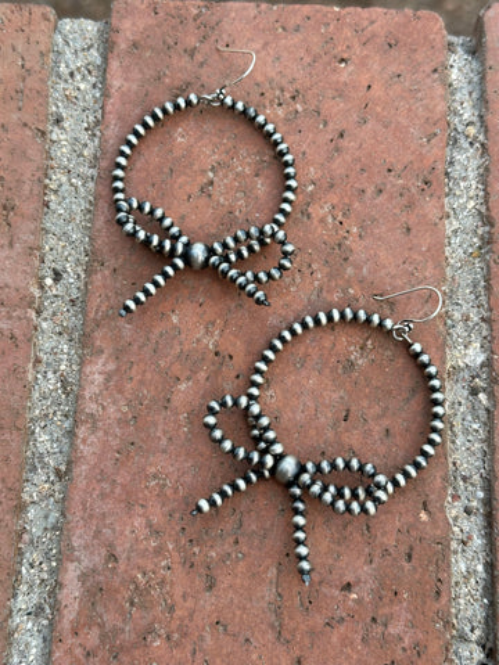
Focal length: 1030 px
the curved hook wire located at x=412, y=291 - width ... 0.9 cm
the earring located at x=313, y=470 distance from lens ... 25.7 cm
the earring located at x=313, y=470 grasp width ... 4.7 cm
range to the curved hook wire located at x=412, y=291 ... 26.8 cm
